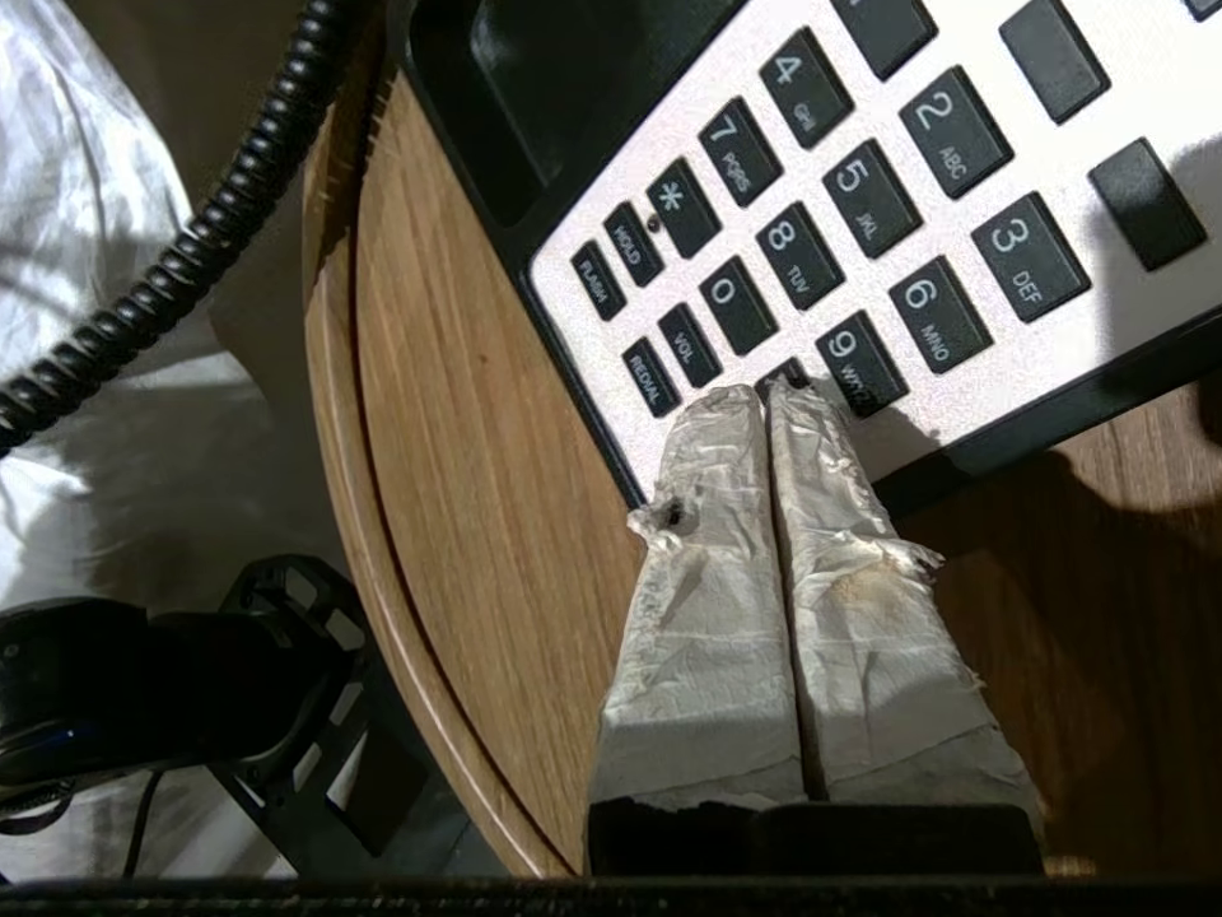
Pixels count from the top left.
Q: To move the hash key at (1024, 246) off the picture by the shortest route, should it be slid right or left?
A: right
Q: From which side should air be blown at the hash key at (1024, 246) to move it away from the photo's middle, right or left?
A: left
